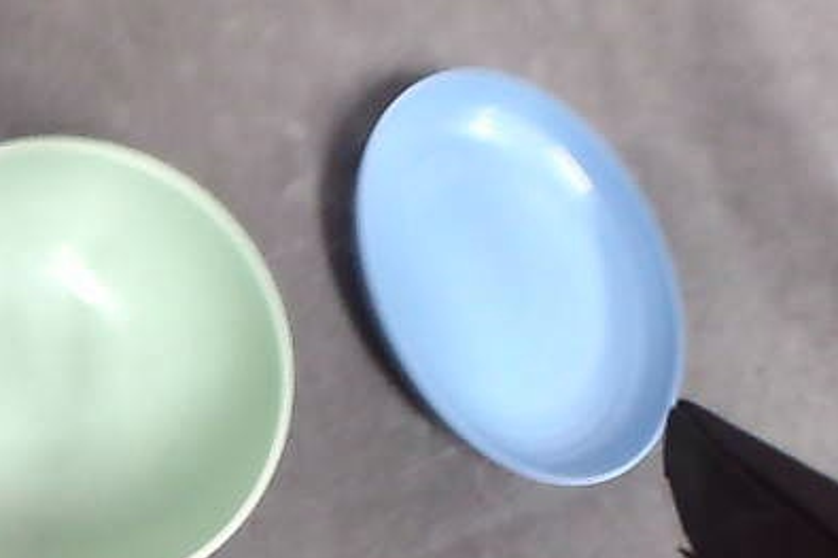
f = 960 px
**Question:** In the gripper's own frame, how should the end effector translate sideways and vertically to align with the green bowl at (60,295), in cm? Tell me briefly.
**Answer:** Move 9.1 cm to the left and 7.8 cm down.

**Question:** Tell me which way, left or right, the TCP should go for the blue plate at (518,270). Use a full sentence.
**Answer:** Relative to the end effector, the blue plate at (518,270) falls on the right.

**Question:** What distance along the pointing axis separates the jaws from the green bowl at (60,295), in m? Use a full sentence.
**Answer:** Measured along the approach axis, the fingertips are short of the green bowl at (60,295) by 0.201 m.

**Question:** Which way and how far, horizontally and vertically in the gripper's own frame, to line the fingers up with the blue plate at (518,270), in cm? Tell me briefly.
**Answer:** You'd move 10.0 cm to the right and 12.7 cm down.

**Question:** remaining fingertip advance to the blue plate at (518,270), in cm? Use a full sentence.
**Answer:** To be level with the blue plate at (518,270), the gripper must still advance 33.0 cm.

